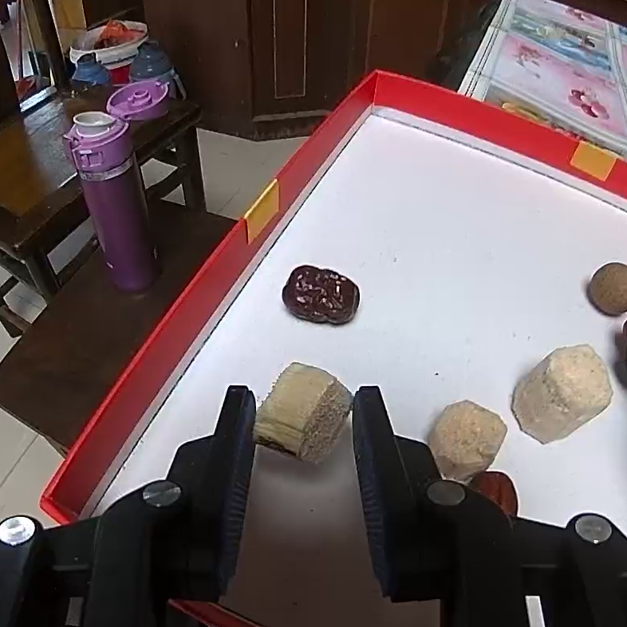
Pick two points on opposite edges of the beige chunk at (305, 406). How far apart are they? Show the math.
Actual size ≈ 2.2 cm
Edge pixels: (287, 454), (320, 369)
Size in pixels = √((320 - 287)² + (454 - 369)²) = 91 px
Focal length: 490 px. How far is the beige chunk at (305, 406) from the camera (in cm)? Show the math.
Distance from the camera = focal length · actual size / size in pixels = 490 · 2.2 / 91 = 11.8 cm
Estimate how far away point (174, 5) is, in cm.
136.4
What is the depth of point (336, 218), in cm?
21.2
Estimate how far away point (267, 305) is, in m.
0.178
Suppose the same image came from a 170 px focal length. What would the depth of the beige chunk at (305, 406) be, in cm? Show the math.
Distance from the camera = focal length · actual size / size in pixels = 170 · 2.2 / 91 = 4.1 cm
